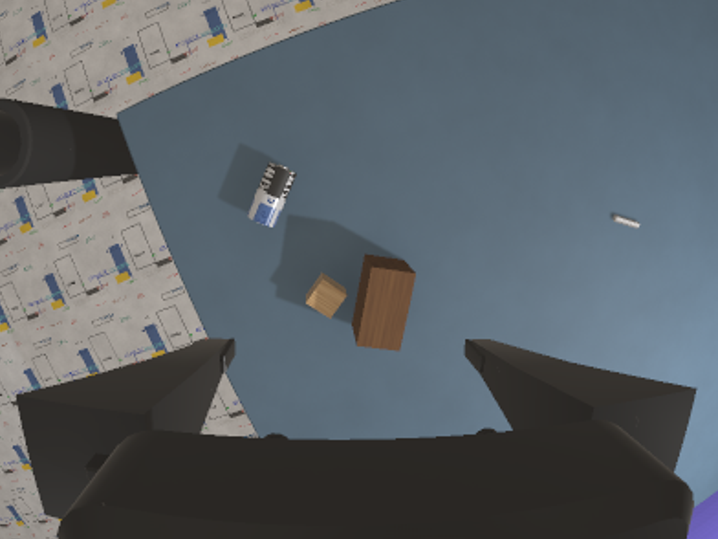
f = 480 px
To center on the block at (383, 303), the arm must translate right.
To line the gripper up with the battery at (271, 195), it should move 5.2 cm to the left and 4.7 cm up.
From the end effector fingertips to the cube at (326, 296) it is 25.5 cm.
